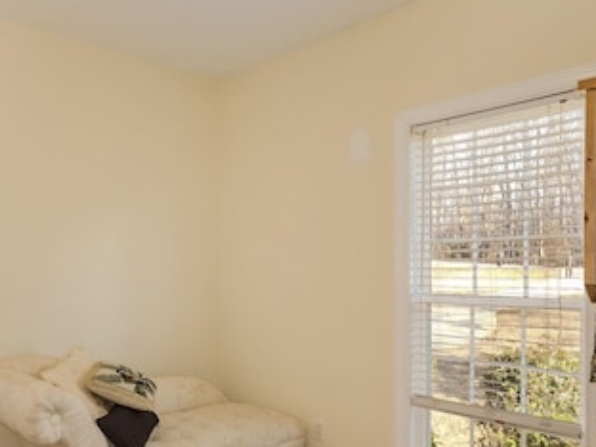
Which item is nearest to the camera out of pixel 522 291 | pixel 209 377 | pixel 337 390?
pixel 522 291

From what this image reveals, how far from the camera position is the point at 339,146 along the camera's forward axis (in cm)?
364

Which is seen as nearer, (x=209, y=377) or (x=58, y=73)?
(x=58, y=73)

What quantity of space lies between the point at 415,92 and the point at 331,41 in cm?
73

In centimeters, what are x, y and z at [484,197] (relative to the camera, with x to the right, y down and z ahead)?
(92, -11, 312)

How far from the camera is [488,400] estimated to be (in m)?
3.03

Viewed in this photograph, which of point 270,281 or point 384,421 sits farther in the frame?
point 270,281

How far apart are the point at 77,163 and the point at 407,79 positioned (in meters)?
2.07

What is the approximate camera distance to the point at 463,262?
3185 millimetres

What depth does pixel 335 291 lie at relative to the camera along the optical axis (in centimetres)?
359

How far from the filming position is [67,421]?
2.25 m

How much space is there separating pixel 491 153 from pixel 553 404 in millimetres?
1271

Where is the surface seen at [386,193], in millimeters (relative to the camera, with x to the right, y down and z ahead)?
(486, -159, 3404)

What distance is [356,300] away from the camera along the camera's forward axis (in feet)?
11.4

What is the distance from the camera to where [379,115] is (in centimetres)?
347

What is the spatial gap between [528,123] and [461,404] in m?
1.47

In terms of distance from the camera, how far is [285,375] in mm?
3797

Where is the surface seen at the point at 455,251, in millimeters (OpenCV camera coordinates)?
(822, 168, 3220)

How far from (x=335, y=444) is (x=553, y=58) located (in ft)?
7.92

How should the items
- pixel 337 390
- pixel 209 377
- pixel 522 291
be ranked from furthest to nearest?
pixel 209 377
pixel 337 390
pixel 522 291

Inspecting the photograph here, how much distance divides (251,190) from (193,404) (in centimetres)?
163

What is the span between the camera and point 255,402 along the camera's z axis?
3.97 metres

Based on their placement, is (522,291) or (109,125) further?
(109,125)
